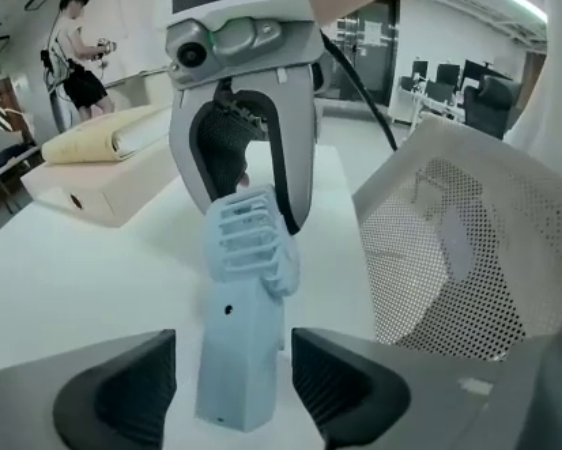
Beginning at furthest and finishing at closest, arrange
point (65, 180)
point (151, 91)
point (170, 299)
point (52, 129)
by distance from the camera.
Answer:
point (52, 129) → point (151, 91) → point (65, 180) → point (170, 299)

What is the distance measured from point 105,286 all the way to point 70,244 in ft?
0.356

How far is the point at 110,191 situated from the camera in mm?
179

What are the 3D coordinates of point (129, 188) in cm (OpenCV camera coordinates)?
(-18.3, -4.8, 20.6)

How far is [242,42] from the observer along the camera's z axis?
0.311 ft

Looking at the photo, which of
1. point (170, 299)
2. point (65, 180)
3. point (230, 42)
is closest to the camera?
point (230, 42)

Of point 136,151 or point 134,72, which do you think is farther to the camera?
point 134,72

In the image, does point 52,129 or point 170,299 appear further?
point 52,129

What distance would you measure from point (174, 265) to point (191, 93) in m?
0.150

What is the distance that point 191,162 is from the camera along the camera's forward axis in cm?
13.1

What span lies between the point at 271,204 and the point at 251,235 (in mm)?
24

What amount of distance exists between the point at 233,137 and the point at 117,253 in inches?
6.80

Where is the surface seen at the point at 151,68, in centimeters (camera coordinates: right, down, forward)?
(-139.3, -188.1, 174.5)

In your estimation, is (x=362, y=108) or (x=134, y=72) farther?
(x=362, y=108)

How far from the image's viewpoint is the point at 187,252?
0.189 metres

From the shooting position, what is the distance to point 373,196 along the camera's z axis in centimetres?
26.0

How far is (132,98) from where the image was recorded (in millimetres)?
1815

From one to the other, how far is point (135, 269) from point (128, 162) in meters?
0.144

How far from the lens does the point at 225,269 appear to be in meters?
0.099

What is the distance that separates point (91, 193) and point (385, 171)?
0.357 meters

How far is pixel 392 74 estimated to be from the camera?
297.1 centimetres

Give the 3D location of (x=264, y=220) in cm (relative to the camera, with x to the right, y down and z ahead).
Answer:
(-0.8, -0.2, 10.4)

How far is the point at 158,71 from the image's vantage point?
1.504 meters
